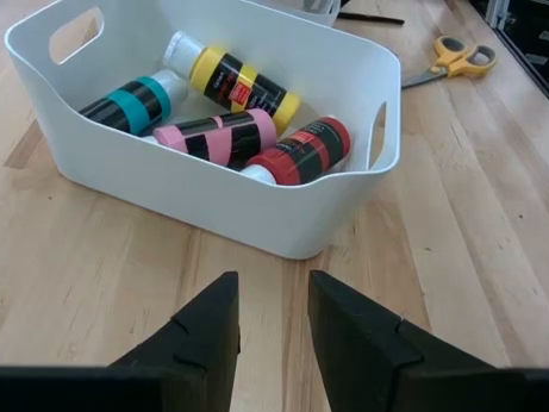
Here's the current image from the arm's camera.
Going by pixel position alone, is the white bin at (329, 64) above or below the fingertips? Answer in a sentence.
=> The white bin at (329, 64) appears above the fingertips in the photo.
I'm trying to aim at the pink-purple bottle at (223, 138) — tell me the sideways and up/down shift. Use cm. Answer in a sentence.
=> Depth aside, aligning with the pink-purple bottle at (223, 138) needs a move of 2.1 cm to the left and 2.1 cm up.
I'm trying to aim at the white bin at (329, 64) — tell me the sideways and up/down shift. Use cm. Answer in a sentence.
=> Depth aside, aligning with the white bin at (329, 64) needs a move of 4.9 cm to the right and 6.4 cm up.
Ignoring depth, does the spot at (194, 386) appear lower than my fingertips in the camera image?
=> Yes.
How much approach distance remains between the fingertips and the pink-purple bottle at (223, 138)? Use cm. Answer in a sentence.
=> Along the tool axis, the pink-purple bottle at (223, 138) sits beyond the tool tip by 13.5 cm.
